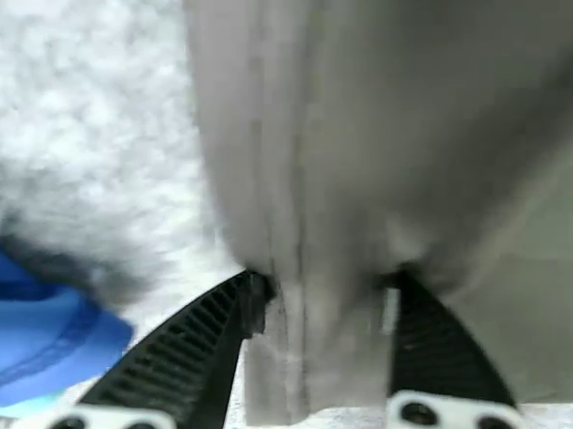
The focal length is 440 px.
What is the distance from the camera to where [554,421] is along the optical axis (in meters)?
0.179

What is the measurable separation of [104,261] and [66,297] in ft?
0.039

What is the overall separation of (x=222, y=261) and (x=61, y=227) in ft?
0.132

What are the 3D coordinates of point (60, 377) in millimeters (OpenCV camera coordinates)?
(-53, 38, 103)

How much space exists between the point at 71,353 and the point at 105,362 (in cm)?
1.1

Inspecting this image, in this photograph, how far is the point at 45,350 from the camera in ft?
0.325

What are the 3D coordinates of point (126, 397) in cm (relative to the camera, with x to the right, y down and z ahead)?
(-2.8, 3.2, 7.9)

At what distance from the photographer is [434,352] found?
0.288ft

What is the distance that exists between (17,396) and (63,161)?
5.7 cm

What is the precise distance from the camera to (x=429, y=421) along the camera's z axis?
0.072 meters

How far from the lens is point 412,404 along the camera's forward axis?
7.3 centimetres

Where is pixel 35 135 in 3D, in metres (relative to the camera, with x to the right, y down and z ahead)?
(-0.050, -0.016, 0.087)

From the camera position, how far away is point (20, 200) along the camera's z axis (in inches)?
3.82

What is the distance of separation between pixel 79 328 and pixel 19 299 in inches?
0.61

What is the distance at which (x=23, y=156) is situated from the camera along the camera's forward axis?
0.295 feet

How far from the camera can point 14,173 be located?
0.092 meters

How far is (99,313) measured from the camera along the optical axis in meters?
0.111
